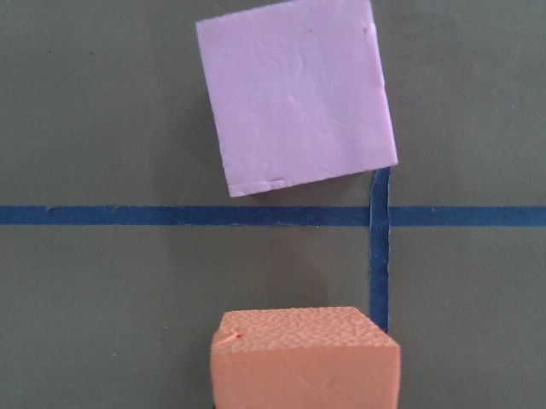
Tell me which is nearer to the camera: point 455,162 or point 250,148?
point 250,148

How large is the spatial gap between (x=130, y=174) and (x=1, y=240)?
0.077 meters

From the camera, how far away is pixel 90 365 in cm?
20.6

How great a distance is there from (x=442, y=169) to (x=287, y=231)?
3.23 inches

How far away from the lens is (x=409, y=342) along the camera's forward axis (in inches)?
7.82

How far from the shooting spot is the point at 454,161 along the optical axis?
0.635 feet

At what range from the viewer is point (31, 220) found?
0.667 ft

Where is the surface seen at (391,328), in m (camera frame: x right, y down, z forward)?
(0.059, 0.061, 0.199)

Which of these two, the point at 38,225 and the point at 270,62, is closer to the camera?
the point at 270,62

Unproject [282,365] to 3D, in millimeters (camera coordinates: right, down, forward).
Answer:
(3, 49, 120)

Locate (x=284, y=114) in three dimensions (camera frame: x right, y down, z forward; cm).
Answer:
(0.4, -3.2, 13.7)

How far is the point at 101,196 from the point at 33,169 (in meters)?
0.038

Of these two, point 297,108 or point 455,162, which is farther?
point 455,162

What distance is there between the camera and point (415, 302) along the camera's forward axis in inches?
7.78

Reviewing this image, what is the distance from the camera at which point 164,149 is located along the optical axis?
7.82 inches

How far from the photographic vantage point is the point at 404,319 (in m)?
0.198

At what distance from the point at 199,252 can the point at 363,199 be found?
0.087 m

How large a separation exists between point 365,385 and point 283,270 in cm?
8.4

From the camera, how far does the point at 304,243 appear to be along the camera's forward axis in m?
0.198

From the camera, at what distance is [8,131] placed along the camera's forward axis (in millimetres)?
202

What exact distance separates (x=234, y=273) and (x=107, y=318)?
70mm
